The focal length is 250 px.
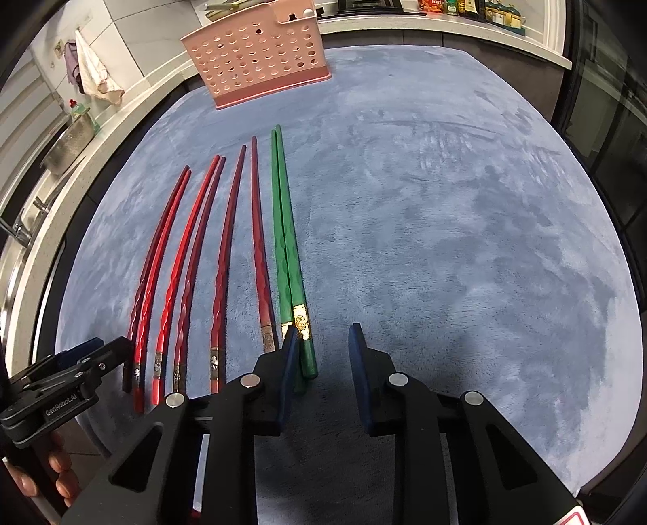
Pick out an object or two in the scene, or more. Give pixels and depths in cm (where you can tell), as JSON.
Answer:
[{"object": "mat", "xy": [445, 242], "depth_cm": 14.0}, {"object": "tap", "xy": [22, 238]}, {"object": "hanging towel", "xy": [93, 68]}]

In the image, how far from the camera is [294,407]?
118 mm

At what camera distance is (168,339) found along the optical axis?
0.493 ft

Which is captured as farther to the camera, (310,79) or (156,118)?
(156,118)

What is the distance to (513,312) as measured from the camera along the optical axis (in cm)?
11.2

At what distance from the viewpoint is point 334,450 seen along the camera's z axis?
0.104 m

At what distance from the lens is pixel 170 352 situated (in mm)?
146

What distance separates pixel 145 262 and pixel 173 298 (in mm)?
63

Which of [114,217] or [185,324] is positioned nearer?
[185,324]

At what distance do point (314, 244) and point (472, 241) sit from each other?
0.101 m

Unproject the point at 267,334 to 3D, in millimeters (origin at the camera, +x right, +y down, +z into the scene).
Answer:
(-33, 36, 137)

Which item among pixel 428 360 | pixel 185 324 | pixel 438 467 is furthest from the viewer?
pixel 185 324

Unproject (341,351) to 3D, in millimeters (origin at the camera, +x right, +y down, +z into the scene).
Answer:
(8, 42, 127)

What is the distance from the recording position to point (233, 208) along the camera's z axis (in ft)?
0.616

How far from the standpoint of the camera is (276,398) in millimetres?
71

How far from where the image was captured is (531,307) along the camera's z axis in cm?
11.0

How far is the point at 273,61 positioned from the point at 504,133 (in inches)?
11.83

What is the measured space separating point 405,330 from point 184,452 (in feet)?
0.372
